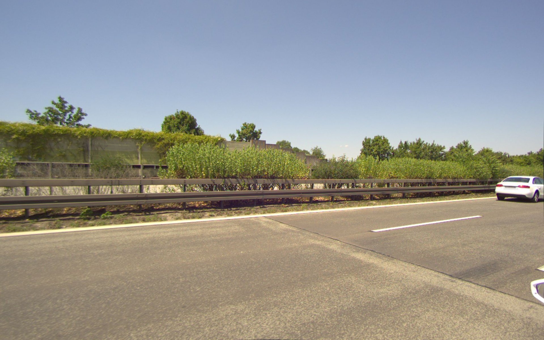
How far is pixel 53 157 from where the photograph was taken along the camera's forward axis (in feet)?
76.8

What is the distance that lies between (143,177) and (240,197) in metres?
3.73

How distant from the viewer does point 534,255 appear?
5163 mm

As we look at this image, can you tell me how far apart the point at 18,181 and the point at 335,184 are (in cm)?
1154

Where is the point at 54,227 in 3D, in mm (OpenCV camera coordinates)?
(-5445, 1316, 6921)

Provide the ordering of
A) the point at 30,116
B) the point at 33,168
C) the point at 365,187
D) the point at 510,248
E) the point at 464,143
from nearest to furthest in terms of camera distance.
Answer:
the point at 510,248 → the point at 33,168 → the point at 365,187 → the point at 30,116 → the point at 464,143

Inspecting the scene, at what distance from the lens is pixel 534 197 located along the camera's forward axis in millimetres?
16184

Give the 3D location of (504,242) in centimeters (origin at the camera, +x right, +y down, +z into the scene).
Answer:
(507, 148, 614)

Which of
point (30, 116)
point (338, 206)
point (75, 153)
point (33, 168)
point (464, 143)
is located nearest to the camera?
point (33, 168)

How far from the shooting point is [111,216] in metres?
7.97

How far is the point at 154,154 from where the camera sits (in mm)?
27577

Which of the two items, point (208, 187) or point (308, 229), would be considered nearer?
point (308, 229)

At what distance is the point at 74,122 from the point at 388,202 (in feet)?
105

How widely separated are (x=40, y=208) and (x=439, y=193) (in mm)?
19523

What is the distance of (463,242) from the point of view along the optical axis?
6030 millimetres

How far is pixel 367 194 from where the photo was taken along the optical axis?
582 inches

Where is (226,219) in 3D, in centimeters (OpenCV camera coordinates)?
(-148, 141, 863)

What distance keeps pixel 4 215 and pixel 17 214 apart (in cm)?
25

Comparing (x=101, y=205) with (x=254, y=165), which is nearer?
(x=101, y=205)

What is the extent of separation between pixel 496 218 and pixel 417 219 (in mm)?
2789

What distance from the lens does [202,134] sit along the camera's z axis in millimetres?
33502

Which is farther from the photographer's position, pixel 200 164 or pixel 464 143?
pixel 464 143

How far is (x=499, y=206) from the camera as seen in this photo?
12685mm
